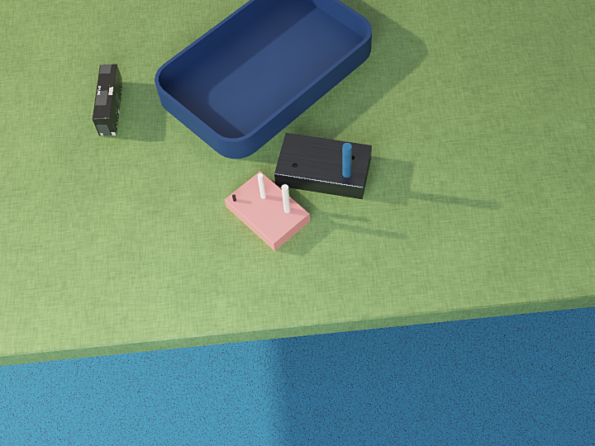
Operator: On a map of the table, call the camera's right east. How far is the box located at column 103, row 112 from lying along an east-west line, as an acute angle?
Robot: 89 deg
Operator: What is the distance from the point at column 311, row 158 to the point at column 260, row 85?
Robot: 15.1cm
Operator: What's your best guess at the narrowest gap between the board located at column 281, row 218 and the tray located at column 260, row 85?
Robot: 3.8cm
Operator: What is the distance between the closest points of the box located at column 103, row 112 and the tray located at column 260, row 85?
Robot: 5.1cm
